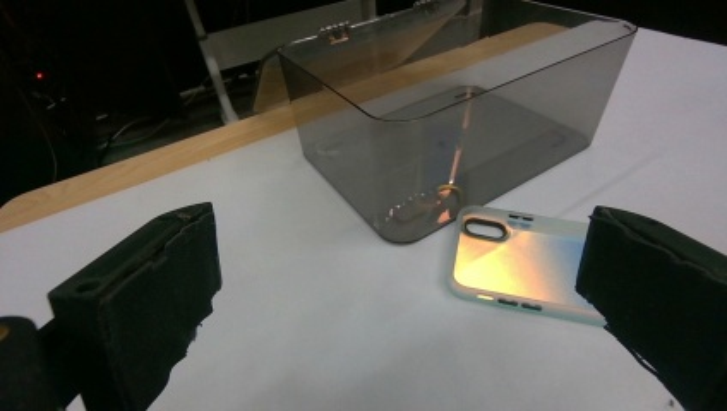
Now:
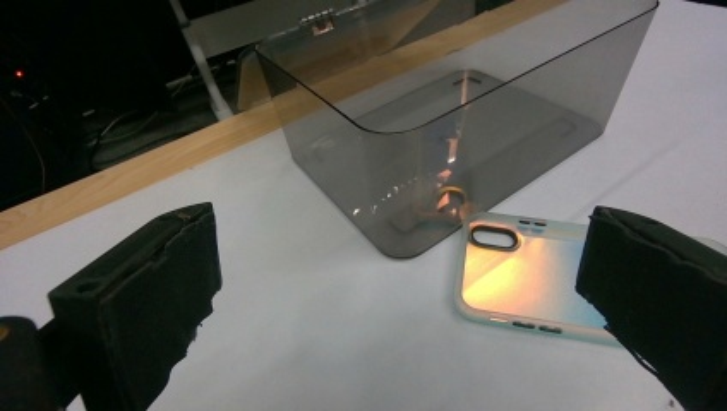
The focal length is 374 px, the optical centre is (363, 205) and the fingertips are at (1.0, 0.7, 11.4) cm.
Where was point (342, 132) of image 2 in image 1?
[353, 131]
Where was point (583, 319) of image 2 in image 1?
[563, 300]
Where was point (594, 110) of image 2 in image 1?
[581, 124]
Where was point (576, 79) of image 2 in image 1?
[565, 95]
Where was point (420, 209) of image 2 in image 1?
[420, 201]
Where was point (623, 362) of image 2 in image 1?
[603, 342]
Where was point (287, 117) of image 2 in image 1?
[302, 119]
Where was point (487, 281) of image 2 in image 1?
[478, 265]
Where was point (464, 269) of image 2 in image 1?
[456, 255]
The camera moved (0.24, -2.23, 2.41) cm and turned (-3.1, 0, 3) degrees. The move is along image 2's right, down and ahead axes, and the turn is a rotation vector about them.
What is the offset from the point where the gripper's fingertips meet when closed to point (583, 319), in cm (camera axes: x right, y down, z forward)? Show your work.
Match in image 1: (563, 300)
Lens distortion: small
Corrected for the turn = (563, 300) rotated by (3.1, 0, -3) degrees = (565, 268)
Parallax in y = 268 - 319 = -51 px
Pixels from centre = 268 - 205 = 63 px
Depth = (focal length * move down - pixels from centre * move ahead) / parallax = (374 * (-2.23) - 63 * 2.41) / (-51) = (-834.02 - 151.83) / (-51) = -985.85 / (-51) = 19.3 cm
Right of the camera = (x - centre x) * depth / focal length = (583 - 363) * 19.3 / 374 = 11.4 cm
Down from the camera = (y - centre y) * depth / focal length = (319 - 205) * 19.3 / 374 = 5.9 cm
From the fingertips = (right, down, depth) - fingertips = (11.4, 5.9, 19.3) - (1.0, 0.7, 11.4) = (10.4, 5.2, 7.9) cm
Would closing now pinch that exact spot? no
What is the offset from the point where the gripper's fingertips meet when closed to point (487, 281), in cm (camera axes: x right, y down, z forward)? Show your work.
Match in image 1: (478, 265)
Lens distortion: small
Corrected for the turn = (478, 265) rotated by (3.1, 0, -3) degrees = (480, 238)
Parallax in y = 238 - 281 = -43 px
Pixels from centre = 238 - 205 = 33 px
Depth = (focal length * move down - pixels from centre * move ahead) / parallax = (374 * (-2.23) - 33 * 2.41) / (-43) = (-834.02 - 79.53) / (-43) = -913.55 / (-43) = 21.2 cm
Right of the camera = (x - centre x) * depth / focal length = (487 - 363) * 21.2 / 374 = 7.0 cm
Down from the camera = (y - centre y) * depth / focal length = (281 - 205) * 21.2 / 374 = 4.3 cm
From the fingertips = (right, down, depth) - fingertips = (7.0, 4.3, 21.2) - (1.0, 0.7, 11.4) = (6.0, 3.6, 9.8) cm
Would closing now pinch that exact spot? no
